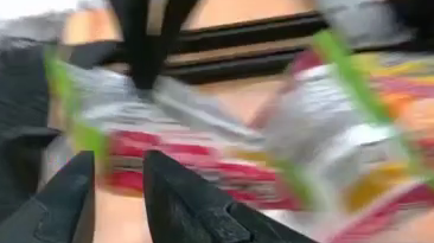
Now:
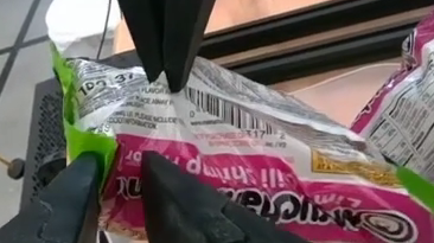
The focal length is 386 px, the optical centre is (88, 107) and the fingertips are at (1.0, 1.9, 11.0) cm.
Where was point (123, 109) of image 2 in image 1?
[112, 111]
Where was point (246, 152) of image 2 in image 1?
[189, 143]
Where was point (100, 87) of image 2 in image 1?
[90, 90]
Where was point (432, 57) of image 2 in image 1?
[304, 82]
